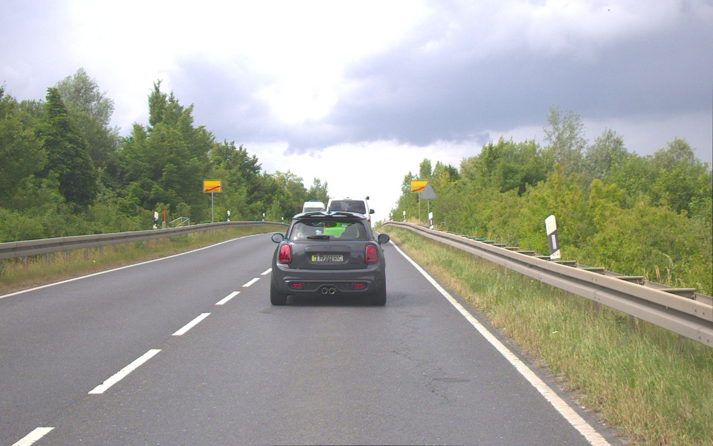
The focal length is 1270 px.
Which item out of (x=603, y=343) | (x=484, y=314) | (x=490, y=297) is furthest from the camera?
(x=490, y=297)

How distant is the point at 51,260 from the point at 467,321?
14549mm

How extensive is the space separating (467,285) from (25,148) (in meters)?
19.2

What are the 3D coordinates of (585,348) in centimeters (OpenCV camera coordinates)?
(215, 120, 1185)

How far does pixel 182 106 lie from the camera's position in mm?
74754

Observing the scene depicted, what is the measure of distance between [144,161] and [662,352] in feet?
210

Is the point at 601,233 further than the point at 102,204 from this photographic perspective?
No

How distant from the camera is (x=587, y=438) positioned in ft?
27.2

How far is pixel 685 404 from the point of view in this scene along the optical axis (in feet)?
28.8

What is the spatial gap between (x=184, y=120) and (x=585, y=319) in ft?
205

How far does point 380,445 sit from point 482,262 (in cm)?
2028

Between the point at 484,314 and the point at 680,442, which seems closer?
the point at 680,442

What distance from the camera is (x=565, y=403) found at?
9788 mm

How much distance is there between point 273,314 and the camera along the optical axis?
17.6m

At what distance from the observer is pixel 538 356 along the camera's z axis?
1264cm

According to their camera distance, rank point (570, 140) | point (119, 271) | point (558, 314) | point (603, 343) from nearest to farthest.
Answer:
point (603, 343)
point (558, 314)
point (119, 271)
point (570, 140)

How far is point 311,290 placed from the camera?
18362 millimetres

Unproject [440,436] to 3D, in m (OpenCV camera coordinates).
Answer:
(0.57, 1.43, 8.37)

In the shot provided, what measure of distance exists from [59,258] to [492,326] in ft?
50.5

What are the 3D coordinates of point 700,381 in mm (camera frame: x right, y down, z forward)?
(2479, 1158, 9094)

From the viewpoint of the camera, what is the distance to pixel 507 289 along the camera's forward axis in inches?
771

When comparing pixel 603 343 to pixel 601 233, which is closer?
pixel 603 343

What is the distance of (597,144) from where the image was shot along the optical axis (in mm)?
71172
